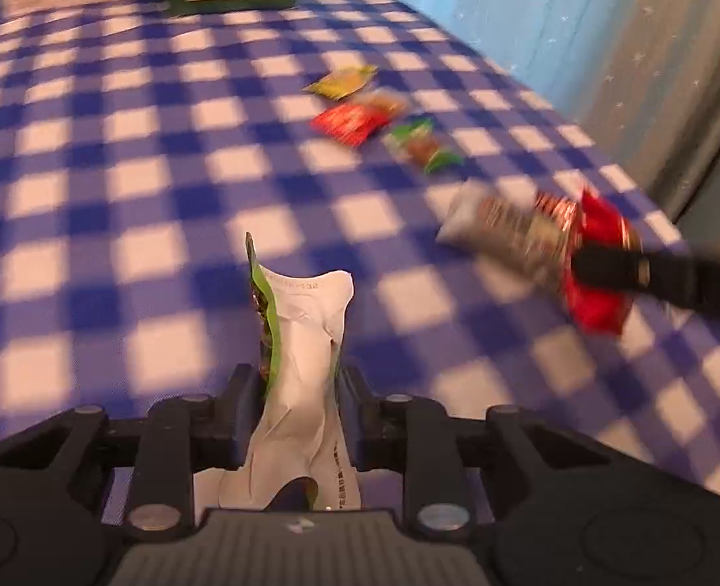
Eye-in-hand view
Taking depth into account, what's the distance between the spot at pixel (58,214) and the spot at pixel (44,103)?
11.7 cm
Taking depth into account, what's the distance between the spot at pixel (635,393) and the spot at pixel (604,174)?
19.6 cm
Taking depth into account, what's the distance between the spot at pixel (389,174) and the spot at pixel (424,174)?
2.3 cm
